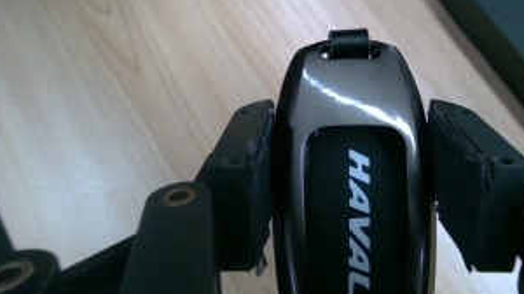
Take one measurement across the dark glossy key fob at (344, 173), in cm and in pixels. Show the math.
Actual span ≈ 3.4 cm
Edge pixels: (275, 175), (425, 172)
Span in the image = √((425 - 275)² + (175 - 172)²) = 150 px
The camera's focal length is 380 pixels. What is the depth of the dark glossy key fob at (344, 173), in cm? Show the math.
Distance = focal length · actual span / span in the image = 380 · 3.4 / 150 = 8.6 cm
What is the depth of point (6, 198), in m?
0.203
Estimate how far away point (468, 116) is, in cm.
8.8
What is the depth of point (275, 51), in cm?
21.6
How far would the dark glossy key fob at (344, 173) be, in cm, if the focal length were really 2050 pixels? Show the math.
Distance = focal length · actual span / span in the image = 2050 · 3.4 / 150 = 46.5 cm
